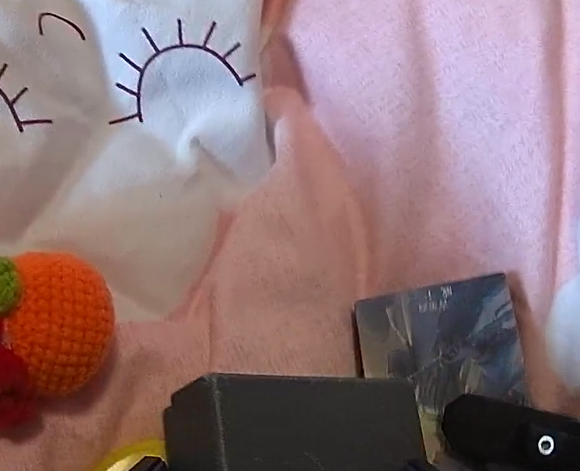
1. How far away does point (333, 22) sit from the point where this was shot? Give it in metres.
0.240 metres
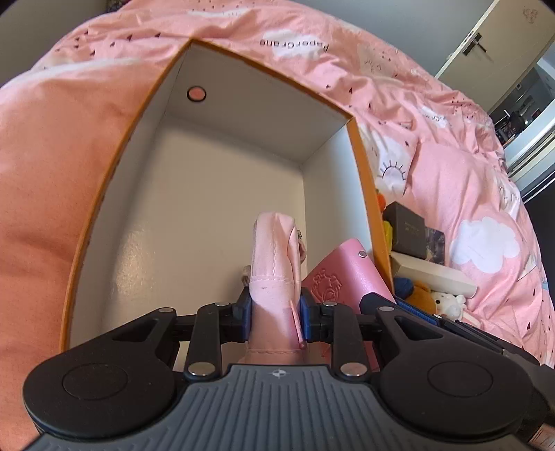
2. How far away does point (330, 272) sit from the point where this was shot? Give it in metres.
0.199 metres
